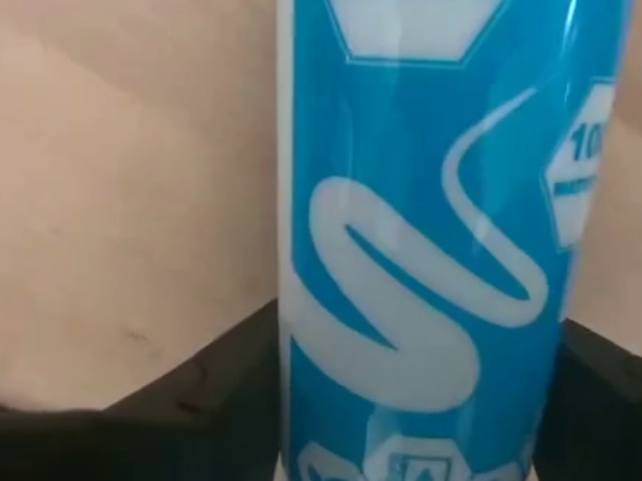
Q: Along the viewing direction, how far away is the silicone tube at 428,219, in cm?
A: 5.7 cm
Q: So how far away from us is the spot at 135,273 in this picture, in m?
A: 0.104 m
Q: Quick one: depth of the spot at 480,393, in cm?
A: 6.4 cm
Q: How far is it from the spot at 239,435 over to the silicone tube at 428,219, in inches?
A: 1.6 in
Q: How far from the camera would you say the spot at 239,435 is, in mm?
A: 68 mm
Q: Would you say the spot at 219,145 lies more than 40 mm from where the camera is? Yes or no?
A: yes
